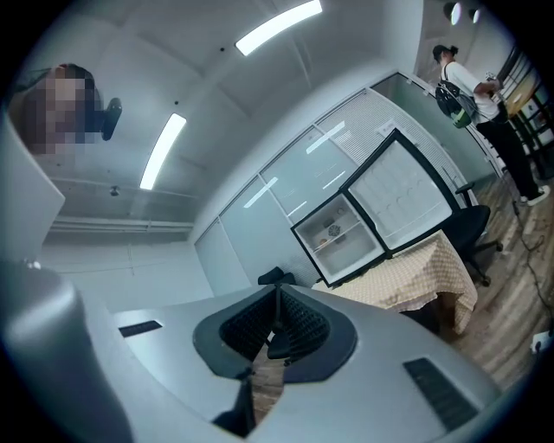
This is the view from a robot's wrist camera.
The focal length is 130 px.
What depth does the camera see the point at (262, 145) at, in feet? Number only. Answer: 6.5
For this image, determine the depth of the plate near (333, 231). Report lengths in feet. Number only. Answer: 3.0
Looking at this photo, what's the depth of the point at (237, 190), in feet? Number only. Answer: 7.0
Find the real distance, not the image one, between the point at (379, 206) and the plate near (333, 231). Report lengths in feet. Number only. Answer: 1.4
Is the point at (234, 131) more distant from the camera than 3 feet? Answer: Yes.
Report the point-to-point distance between the point at (237, 190) and the point at (262, 145). Report lengths in feet. Number only. Answer: 2.8
the depth at the point at (248, 108), in feet? Number only. Answer: 6.6
